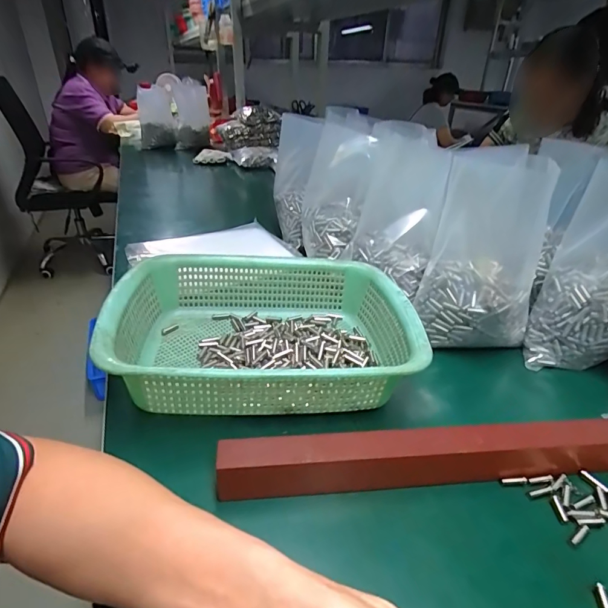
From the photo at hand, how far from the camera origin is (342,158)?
2.102 ft

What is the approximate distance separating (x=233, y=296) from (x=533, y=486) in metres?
0.367

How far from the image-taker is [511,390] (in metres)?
0.484

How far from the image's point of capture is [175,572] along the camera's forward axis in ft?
0.676

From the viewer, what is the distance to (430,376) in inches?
19.17

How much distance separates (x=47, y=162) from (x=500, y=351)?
6.774 feet

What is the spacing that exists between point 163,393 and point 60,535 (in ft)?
0.397

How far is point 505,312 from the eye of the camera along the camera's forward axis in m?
0.440

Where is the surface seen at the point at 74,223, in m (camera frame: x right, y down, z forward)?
(-1.224, -0.427, 2.133)

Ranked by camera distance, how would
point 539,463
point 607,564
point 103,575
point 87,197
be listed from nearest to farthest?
point 103,575 < point 607,564 < point 539,463 < point 87,197

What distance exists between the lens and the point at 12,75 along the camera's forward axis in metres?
1.800

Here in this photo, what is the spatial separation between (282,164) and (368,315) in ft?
1.272

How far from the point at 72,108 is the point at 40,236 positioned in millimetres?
737

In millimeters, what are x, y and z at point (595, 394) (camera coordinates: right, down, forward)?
(343, 106, 470)

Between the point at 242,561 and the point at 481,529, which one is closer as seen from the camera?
the point at 242,561

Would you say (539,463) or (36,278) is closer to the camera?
(539,463)

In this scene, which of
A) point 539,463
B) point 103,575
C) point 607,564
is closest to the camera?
point 103,575

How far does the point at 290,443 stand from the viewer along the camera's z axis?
30.0cm

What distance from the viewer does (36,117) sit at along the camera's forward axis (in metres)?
1.916

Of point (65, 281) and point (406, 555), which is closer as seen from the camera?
point (406, 555)

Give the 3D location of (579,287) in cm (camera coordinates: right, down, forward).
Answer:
(30.2, -1.8, 43.9)

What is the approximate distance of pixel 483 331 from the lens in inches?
17.95

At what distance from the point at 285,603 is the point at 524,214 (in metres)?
0.463
